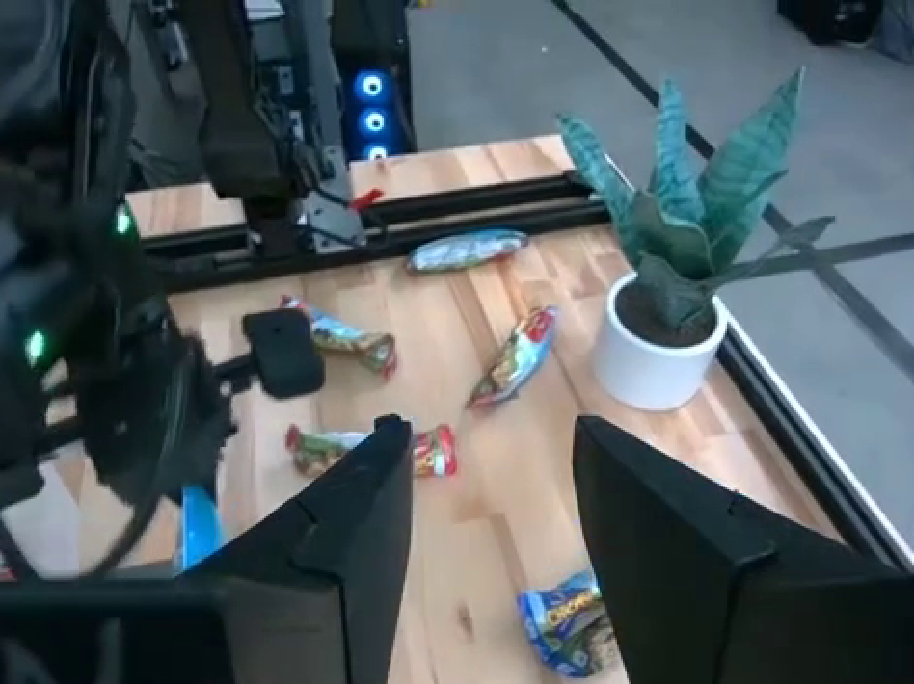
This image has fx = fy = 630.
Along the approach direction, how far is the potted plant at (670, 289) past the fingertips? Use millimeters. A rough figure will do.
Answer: 321 millimetres
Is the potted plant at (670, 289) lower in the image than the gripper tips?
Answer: no
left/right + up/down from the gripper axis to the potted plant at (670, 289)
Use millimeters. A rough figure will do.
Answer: right 144 millimetres / down 60 millimetres
